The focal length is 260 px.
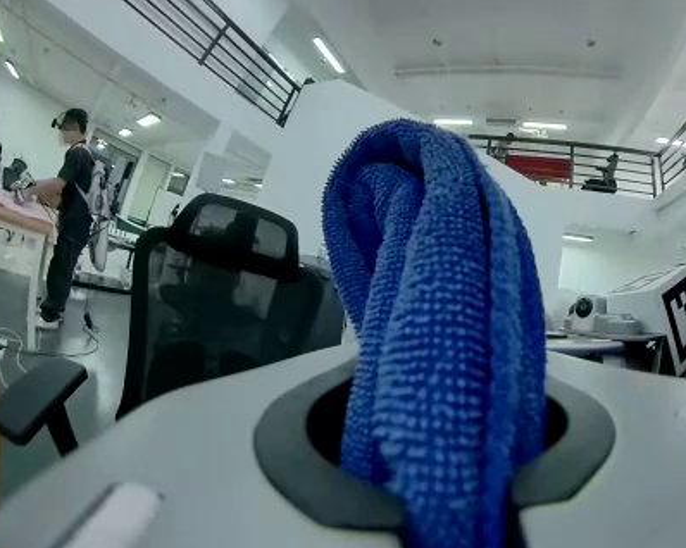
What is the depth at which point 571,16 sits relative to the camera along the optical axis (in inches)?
62.95

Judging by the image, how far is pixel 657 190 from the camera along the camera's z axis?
5.746ft

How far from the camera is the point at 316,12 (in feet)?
10.16

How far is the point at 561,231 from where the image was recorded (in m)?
1.61

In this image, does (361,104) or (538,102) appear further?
(538,102)

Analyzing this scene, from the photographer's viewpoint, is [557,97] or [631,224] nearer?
[631,224]

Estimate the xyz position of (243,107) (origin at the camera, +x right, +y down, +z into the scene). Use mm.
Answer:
(-1476, -2125, 3127)

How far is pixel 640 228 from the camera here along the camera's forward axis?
77.73 inches

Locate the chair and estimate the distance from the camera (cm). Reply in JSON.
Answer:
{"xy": [218, 298], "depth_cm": 70.9}

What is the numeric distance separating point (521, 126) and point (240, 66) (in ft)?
20.04

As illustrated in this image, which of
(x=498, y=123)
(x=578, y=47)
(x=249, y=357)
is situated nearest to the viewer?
(x=249, y=357)

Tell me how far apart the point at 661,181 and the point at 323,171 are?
4731 mm

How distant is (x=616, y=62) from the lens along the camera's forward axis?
1768 millimetres

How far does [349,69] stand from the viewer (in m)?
4.55

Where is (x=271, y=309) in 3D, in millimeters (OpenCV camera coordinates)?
(-195, 98, 747)

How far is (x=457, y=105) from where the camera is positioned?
200.21 inches

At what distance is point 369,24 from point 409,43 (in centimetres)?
93.0

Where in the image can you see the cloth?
[442,347]

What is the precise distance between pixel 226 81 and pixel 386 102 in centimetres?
215.7
